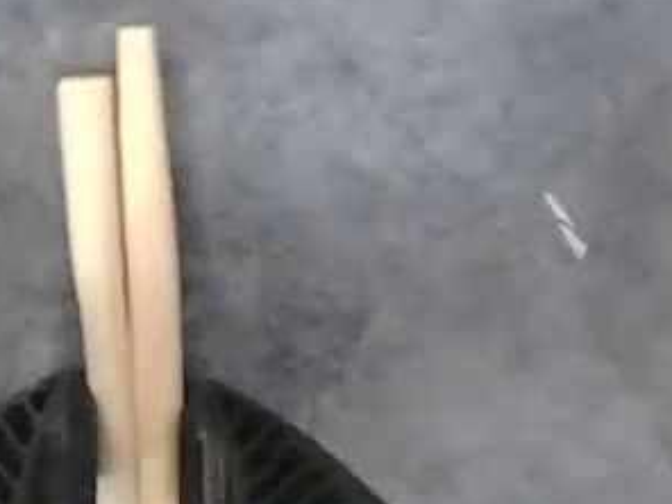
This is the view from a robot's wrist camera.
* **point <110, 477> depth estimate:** 12.3 cm.
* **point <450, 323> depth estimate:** 12.3 cm.
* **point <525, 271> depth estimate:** 12.2 cm.
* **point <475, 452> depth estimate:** 12.9 cm.
